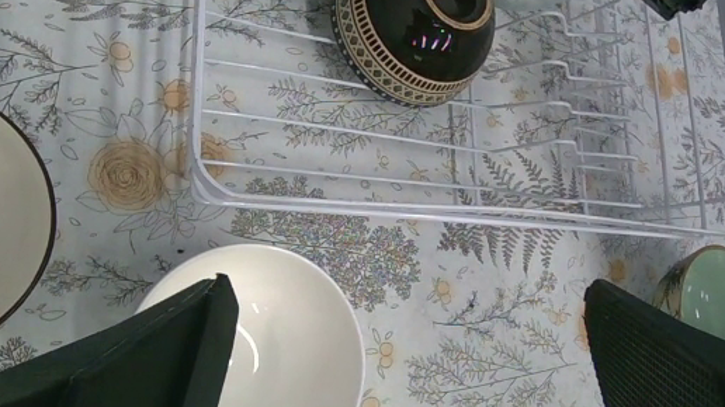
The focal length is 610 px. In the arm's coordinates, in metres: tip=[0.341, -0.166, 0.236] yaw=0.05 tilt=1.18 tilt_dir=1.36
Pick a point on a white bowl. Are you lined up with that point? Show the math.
White bowl: at (294, 379)
Going straight down, the gripper lands at: (195, 322)
Gap right in the picture ≈ 0.052 m
Gap up in the picture ≈ -0.032 m
Picture right, in the arm's axes = (cos(yaw), sin(yaw)) = (cos(0.05), sin(0.05)) = (0.999, 0.050)
Picture up, in the arm's axes = (-sin(yaw), cos(yaw)) = (-0.050, 0.999)
Move = gap right × picture right + gap up × picture up = 0.052 × (0.999, 0.050) + (-0.032) × (-0.050, 0.999) = (0.054, -0.029) m
Target = tip + move = (0.341, -0.166) + (0.054, -0.029) = (0.395, -0.195) m
Length of the move = √(0.054² + (-0.029)²) = 0.061 m
Lined up (within 0.02 m)? 0.061 ≥ 0.02, so no
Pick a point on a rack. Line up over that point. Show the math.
Rack: at (588, 141)
Going straight down, the gripper lands at: (195, 322)
Gap right in the picture ≈ 0.319 m
Gap up in the picture ≈ 0.165 m
Picture right, in the arm's axes = (cos(yaw), sin(yaw)) = (cos(0.05), sin(0.05)) = (0.999, 0.050)
Picture up, in the arm's axes = (-sin(yaw), cos(yaw)) = (-0.050, 0.999)
Move = gap right × picture right + gap up × picture up = 0.319 × (0.999, 0.050) + 0.165 × (-0.050, 0.999) = (0.310, 0.181) m
Target = tip + move = (0.341, -0.166) + (0.310, 0.181) = (0.651, 0.015) m
Length of the move = √(0.310² + 0.181²) = 0.359 m
Already lined up (within 0.02 m)? 0.359 ≥ 0.02, so no
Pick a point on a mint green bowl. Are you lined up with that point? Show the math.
Mint green bowl: at (707, 291)
Going straight down, the gripper lands at: (195, 322)
Gap right in the picture ≈ 0.410 m
Gap up in the picture ≈ 0.035 m
Picture right, in the arm's axes = (cos(yaw), sin(yaw)) = (cos(0.05), sin(0.05)) = (0.999, 0.050)
Picture up, in the arm's axes = (-sin(yaw), cos(yaw)) = (-0.050, 0.999)
Move = gap right × picture right + gap up × picture up = 0.410 × (0.999, 0.050) + 0.035 × (-0.050, 0.999) = (0.408, 0.055) m
Target = tip + move = (0.341, -0.166) + (0.408, 0.055) = (0.749, -0.111) m
Length of the move = √(0.408² + 0.055²) = 0.412 m
Lined up (within 0.02 m)? 0.412 ≥ 0.02, so no
